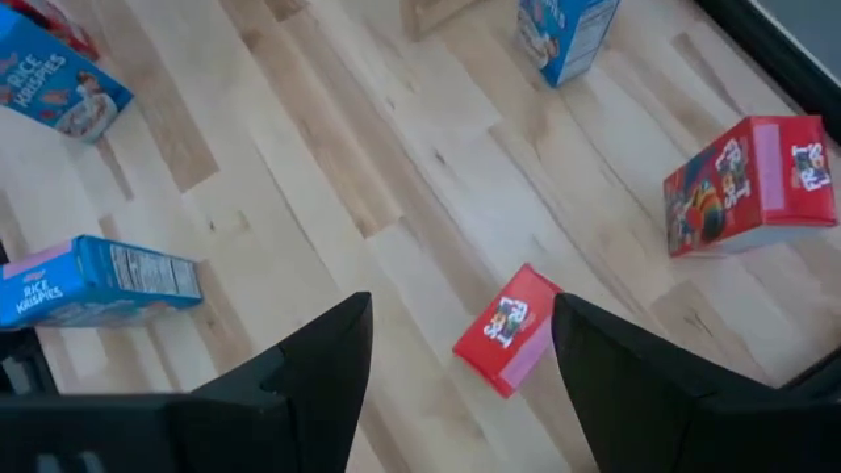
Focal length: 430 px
> how far sideways is the red cereal box at (503, 343) from the tool tip
A. 0.04 m to the left
B. 0.04 m to the right
B
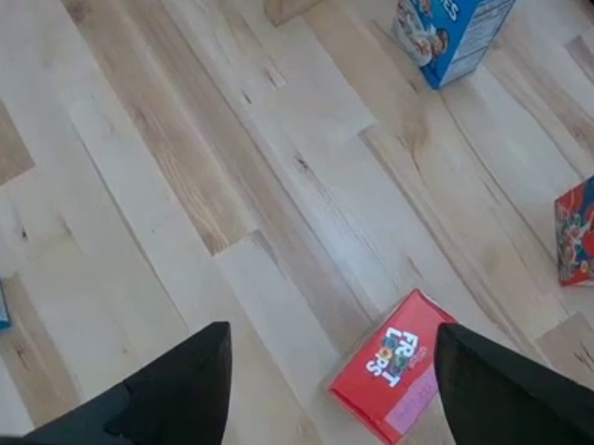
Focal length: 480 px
> how far sideways is the red box at (383, 386) from the tool tip
A. 0.04 m to the right
B. 0.04 m to the left
A
